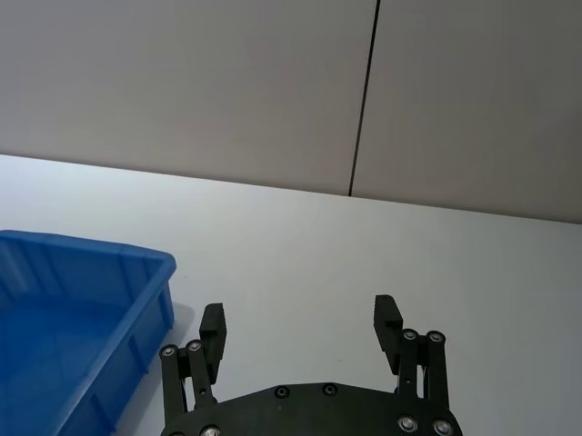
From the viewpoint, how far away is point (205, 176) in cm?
57.3

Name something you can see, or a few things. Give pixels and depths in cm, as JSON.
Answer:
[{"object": "box", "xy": [83, 263], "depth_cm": 32.1}]

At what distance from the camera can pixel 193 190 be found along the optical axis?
53.6cm

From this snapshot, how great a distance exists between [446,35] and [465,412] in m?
0.382

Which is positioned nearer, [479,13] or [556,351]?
[556,351]

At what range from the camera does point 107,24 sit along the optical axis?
47.1cm

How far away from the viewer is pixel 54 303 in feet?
1.123

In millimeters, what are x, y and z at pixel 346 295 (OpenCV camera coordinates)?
(59, 82, 379)

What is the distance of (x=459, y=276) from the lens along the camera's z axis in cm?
41.0

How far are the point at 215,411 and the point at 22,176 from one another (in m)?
0.596

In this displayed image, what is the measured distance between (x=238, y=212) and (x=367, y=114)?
0.216 meters

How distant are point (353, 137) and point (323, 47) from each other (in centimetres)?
12.1

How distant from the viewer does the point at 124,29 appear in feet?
1.541

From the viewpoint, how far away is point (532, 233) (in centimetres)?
47.9

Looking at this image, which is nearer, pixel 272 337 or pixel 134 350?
pixel 134 350

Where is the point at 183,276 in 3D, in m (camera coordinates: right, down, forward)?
(-0.116, 0.064, 0.390)

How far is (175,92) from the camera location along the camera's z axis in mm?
505

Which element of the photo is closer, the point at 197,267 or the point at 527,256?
the point at 197,267
